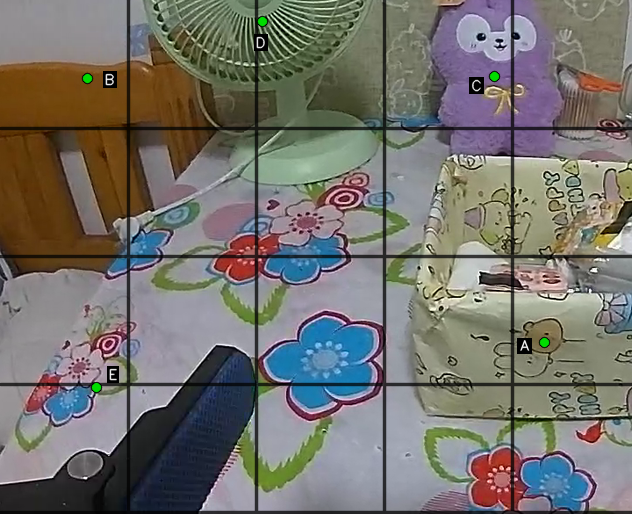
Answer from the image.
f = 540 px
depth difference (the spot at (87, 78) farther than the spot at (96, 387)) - 34.2 cm
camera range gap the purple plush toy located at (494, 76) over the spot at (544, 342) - 28.6 cm
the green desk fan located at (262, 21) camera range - 43.3 cm
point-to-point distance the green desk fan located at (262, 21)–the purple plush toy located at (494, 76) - 25.5 cm
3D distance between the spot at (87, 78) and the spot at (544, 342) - 70.0 cm
